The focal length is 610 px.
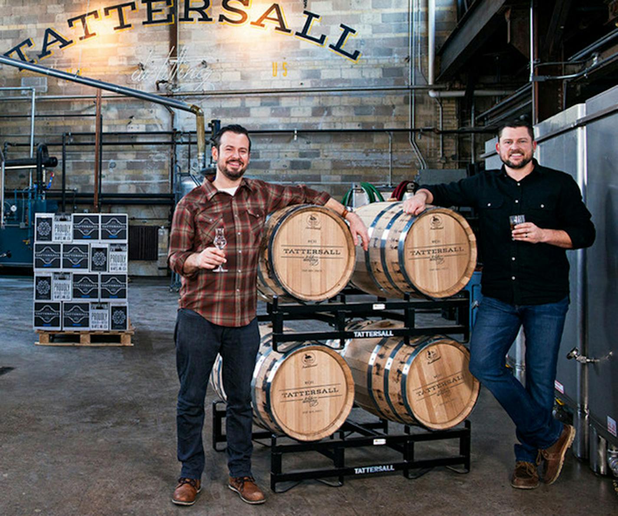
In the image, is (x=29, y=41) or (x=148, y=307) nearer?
(x=148, y=307)

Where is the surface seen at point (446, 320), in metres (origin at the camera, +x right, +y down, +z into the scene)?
(2.08, 0.95, 9.18)

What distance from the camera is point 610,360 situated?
3.35 metres

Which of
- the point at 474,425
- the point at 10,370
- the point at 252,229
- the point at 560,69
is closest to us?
the point at 252,229

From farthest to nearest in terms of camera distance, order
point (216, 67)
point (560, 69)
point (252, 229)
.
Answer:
point (216, 67) → point (560, 69) → point (252, 229)

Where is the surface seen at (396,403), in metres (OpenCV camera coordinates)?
(0.49, 0.81, 3.39)

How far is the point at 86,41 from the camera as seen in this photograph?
15.0m

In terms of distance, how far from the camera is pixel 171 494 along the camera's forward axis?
10.5ft

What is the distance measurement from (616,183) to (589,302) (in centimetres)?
74

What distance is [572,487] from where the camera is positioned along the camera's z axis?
332 centimetres

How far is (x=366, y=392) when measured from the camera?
358 centimetres

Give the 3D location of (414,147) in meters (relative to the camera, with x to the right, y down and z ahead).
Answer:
(2.43, -2.56, 14.02)

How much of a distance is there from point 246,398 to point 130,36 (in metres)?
13.8

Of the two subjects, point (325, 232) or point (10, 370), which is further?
point (10, 370)

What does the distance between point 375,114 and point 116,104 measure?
20.9ft

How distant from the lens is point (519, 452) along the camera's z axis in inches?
131

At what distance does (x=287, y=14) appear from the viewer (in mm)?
14305

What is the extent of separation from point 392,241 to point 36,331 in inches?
213

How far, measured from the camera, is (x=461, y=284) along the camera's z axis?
3.49 metres

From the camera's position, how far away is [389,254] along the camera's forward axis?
3.39 m

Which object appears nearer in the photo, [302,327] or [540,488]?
[540,488]

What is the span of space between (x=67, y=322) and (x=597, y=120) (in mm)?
6027

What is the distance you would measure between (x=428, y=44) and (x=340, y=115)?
2.60m
